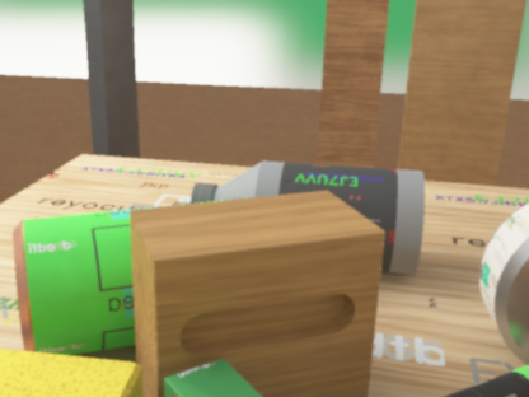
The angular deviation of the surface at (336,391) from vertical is 0 deg.
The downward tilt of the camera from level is 20 deg.
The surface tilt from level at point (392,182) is 23 deg.
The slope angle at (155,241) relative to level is 0 deg.
